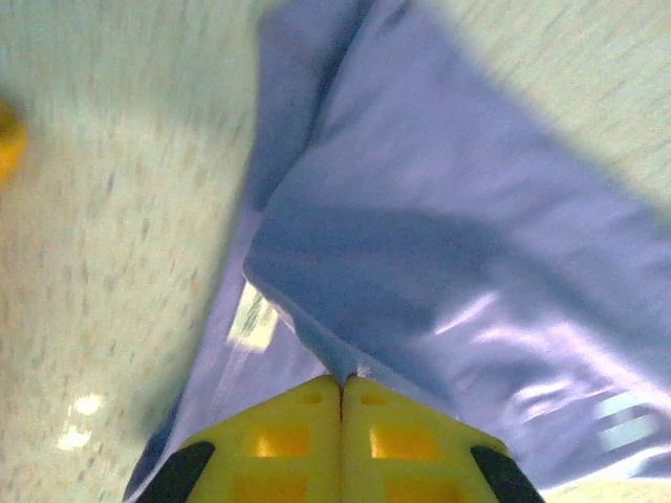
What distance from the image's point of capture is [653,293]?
0.696 feet

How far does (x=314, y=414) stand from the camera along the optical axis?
7.2 cm

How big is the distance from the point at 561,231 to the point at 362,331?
108mm

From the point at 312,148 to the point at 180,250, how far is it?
65 mm

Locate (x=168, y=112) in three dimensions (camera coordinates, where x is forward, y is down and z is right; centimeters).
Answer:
(14.7, -5.0, -6.1)

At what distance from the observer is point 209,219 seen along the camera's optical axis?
0.159 meters

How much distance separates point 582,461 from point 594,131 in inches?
6.88

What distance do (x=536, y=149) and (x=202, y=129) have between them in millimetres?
143

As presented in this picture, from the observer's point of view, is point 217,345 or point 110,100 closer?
point 110,100

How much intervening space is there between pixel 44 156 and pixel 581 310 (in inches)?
9.46

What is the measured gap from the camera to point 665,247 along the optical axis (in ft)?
0.684

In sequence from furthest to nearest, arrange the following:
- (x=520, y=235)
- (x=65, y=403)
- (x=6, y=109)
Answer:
(x=520, y=235) → (x=65, y=403) → (x=6, y=109)

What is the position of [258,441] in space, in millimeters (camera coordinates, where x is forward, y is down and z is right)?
(70, 33, -13)

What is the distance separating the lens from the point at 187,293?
0.163 metres

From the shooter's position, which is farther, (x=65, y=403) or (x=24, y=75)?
(x=65, y=403)

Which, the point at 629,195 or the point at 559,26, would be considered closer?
the point at 559,26

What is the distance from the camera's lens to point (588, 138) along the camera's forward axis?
0.611ft

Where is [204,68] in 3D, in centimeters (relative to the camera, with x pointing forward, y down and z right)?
(14.7, -6.6, -4.7)

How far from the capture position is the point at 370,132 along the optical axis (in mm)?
164

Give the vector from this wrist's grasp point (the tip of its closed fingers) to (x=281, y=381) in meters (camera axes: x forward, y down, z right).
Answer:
(0.084, 0.023, -0.025)

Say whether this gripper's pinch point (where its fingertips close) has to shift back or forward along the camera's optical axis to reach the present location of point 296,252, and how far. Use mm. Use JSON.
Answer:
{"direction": "forward", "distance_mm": 76}

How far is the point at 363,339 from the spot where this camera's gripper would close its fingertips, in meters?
0.086

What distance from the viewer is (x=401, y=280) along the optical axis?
0.179 metres

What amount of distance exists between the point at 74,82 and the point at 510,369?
0.220 metres

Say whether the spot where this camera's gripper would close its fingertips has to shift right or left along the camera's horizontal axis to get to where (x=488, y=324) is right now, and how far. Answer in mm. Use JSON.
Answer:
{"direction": "right", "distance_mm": 70}

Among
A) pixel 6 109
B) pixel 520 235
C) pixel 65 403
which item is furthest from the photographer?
pixel 520 235

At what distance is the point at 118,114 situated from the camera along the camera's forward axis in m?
0.144
